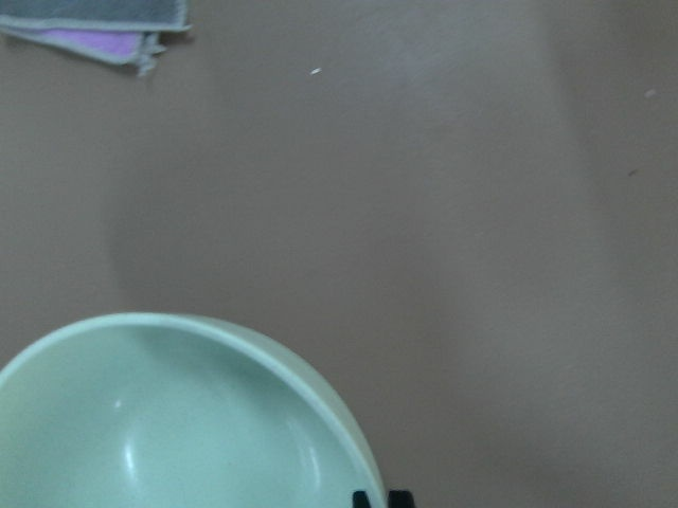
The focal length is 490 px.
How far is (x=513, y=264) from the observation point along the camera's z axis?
27.2 cm

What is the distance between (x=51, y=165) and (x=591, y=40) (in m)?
0.329

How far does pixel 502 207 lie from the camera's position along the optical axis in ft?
0.890

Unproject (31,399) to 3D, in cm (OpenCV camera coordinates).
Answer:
(-12.4, 5.9, 19.6)

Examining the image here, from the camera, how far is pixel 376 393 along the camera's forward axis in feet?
0.941

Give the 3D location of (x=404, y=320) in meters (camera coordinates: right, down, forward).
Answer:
(0.037, 0.039, 0.283)

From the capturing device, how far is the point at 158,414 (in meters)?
0.218

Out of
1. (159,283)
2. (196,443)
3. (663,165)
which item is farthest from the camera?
(159,283)

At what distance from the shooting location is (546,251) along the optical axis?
0.883 ft

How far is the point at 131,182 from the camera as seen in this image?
0.306 meters

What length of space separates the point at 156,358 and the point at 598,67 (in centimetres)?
26.6

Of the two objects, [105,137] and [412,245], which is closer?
[412,245]

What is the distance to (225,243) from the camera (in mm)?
298

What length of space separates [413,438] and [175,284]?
0.171 meters

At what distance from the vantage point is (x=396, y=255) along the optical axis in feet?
0.924

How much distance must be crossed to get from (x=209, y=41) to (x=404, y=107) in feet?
0.407

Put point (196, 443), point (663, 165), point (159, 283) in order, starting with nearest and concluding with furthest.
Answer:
point (196, 443), point (663, 165), point (159, 283)

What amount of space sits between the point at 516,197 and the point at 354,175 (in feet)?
0.299

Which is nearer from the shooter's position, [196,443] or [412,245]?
[196,443]

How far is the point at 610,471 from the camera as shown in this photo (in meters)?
0.268

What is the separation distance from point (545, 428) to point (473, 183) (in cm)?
14.2

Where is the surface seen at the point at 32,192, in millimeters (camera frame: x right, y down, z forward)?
(-200, -39, 318)

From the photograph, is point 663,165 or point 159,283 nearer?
point 663,165
